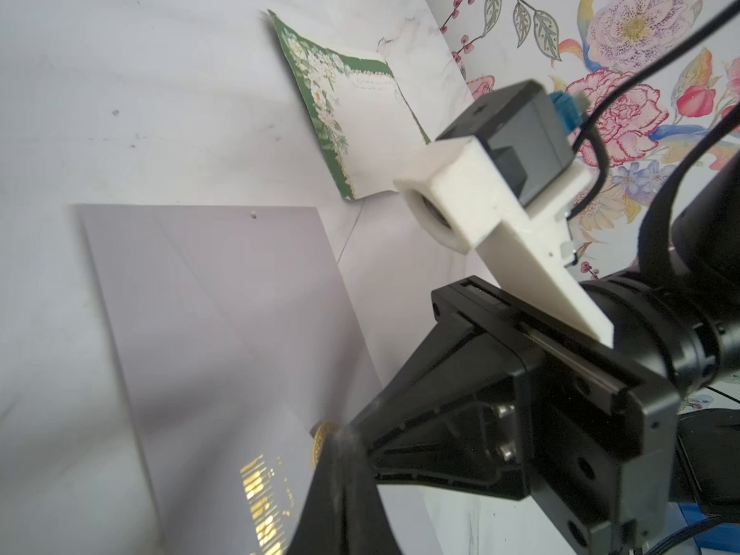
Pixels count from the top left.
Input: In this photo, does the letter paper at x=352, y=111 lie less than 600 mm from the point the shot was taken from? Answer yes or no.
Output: yes
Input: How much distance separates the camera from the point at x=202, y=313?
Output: 117 mm
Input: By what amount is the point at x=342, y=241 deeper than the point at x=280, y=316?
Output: 49 mm
